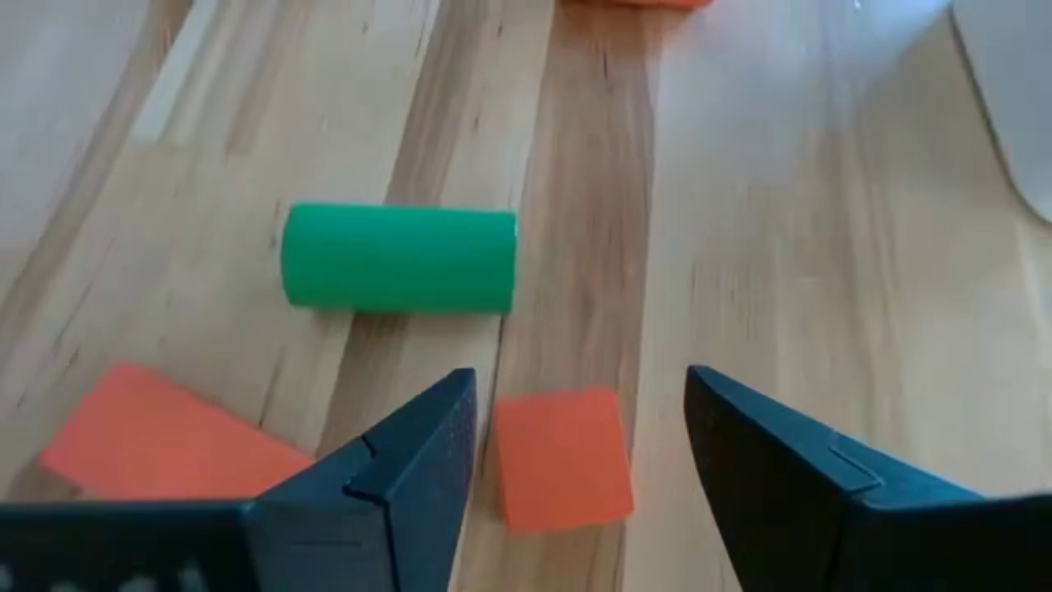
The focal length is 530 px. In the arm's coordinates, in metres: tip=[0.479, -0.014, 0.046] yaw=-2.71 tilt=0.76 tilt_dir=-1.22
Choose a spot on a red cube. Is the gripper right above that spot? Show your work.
Red cube: at (564, 457)
Where the gripper would land: (569, 411)
Gap right in the image ≈ -0.001 m
Gap up in the image ≈ -0.010 m
Image right, in the arm's axes = (cos(yaw), sin(yaw)) = (cos(-2.71), sin(-2.71)) = (-0.908, -0.418)
Image up, in the arm's axes = (-sin(yaw), cos(yaw)) = (0.418, -0.908)
Move = gap right * image right + gap up * image up = -0.001 * (-0.908, -0.418) + (-0.010) * (0.418, -0.908) = (-0.003, 0.009) m
New position = tip + move = (0.479, -0.014) + (-0.003, 0.009) = (0.476, -0.005) m
Length of the move = sqrt((-0.003)^2 + 0.009^2) = 0.009 m
Lined up (within 0.02 m)? 0.009 < 0.02, so yes
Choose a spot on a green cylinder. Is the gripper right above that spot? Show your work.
Green cylinder: at (398, 257)
Where the gripper would land: (569, 411)
Gap right in the image ≈ -0.046 m
Gap up in the image ≈ 0.040 m
Image right, in the arm's axes = (cos(yaw), sin(yaw)) = (cos(-2.71), sin(-2.71)) = (-0.908, -0.418)
Image up, in the arm's axes = (-sin(yaw), cos(yaw)) = (0.418, -0.908)
Move = gap right * image right + gap up * image up = -0.046 * (-0.908, -0.418) + 0.040 * (0.418, -0.908) = (0.058, -0.017) m
New position = tip + move = (0.479, -0.014) + (0.058, -0.017) = (0.537, -0.031) m
Length of the move = sqrt(0.058^2 + (-0.017)^2) = 0.060 m
Lined up (within 0.02 m)? 0.060 >= 0.02, so no
